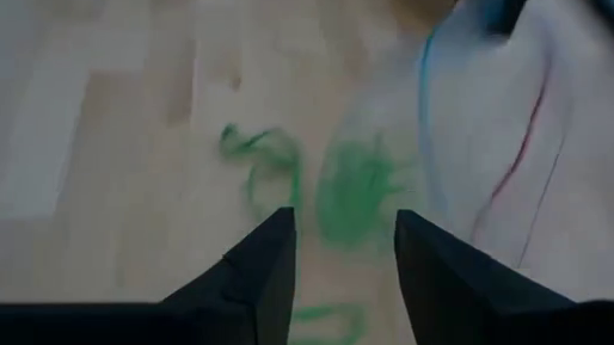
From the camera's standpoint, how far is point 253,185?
0.29 metres

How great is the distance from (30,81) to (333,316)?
0.30m

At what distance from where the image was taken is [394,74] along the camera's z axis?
385 mm

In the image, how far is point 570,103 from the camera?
1.331 feet

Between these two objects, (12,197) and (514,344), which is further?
(12,197)

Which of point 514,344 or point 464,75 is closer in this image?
point 514,344

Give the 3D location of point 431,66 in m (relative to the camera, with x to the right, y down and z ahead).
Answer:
(0.130, -0.111, 0.401)

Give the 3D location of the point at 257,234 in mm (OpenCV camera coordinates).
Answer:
(-11, 14, 87)

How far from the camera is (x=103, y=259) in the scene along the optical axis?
0.25m

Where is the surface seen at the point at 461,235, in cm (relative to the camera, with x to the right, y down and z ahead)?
(12.0, 4.9, 30.2)

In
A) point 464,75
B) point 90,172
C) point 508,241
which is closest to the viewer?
point 90,172

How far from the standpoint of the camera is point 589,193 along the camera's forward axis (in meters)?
0.34

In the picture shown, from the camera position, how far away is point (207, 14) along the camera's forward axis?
0.39 meters

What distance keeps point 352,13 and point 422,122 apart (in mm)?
157

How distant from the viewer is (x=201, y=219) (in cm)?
27.5

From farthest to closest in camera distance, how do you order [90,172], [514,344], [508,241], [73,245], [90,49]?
[90,49] → [508,241] → [90,172] → [73,245] → [514,344]

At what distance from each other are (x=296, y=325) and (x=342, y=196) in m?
0.10

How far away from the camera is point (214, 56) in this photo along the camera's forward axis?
1.175ft

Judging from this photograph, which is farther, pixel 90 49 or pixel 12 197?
pixel 90 49

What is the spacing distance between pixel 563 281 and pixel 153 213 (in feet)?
1.01

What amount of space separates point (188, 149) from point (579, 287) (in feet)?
1.04

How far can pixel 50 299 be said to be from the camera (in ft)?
0.76

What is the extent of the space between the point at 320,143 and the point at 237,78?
0.10 m
